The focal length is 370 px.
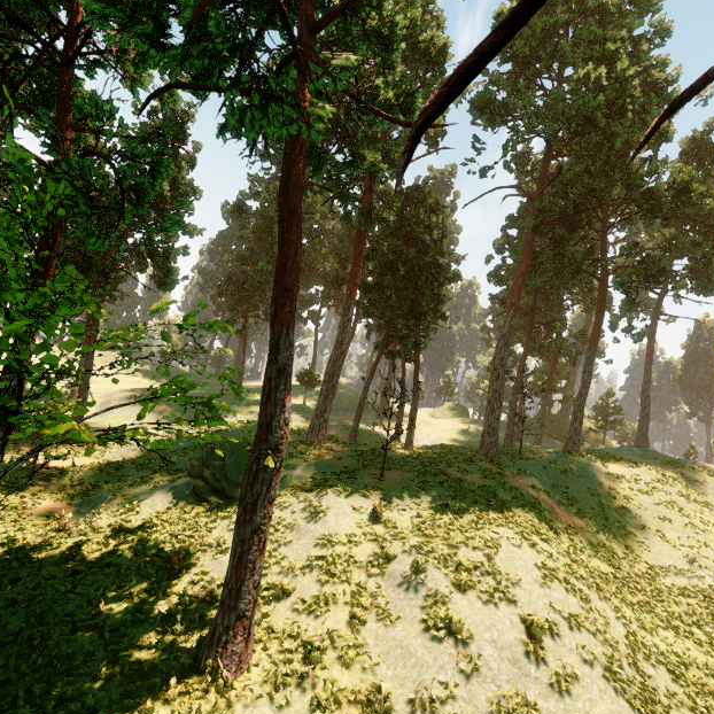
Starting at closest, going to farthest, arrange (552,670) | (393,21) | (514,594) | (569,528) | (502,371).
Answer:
(552,670) → (514,594) → (393,21) → (569,528) → (502,371)

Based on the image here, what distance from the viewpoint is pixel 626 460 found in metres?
28.2

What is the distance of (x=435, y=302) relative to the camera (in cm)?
3133

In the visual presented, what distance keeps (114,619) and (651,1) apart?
44773mm

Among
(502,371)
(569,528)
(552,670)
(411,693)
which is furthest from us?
(502,371)

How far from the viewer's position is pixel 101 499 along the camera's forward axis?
19.3 metres

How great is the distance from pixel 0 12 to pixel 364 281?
23445 mm

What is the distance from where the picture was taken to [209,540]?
14609mm

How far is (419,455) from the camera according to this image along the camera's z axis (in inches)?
1028

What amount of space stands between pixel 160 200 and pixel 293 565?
31.7 meters

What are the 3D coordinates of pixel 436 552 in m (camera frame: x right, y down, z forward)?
(2.85, 6.98, 13.03)

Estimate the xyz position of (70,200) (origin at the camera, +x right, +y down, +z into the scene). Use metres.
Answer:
(-10.14, -5.55, 13.10)

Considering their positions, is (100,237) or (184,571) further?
(100,237)

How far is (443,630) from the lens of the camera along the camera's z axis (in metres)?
10.4

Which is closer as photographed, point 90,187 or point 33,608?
point 33,608

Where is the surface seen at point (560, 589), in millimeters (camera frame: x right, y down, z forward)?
(7238, 8251, 12936)

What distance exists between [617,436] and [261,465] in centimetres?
7542

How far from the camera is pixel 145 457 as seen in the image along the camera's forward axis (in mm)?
8551

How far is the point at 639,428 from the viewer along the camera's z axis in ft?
109

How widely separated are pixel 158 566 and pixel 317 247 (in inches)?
2075

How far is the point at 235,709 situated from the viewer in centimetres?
836

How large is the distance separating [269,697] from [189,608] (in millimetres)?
3806

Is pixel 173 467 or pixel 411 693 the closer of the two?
pixel 411 693
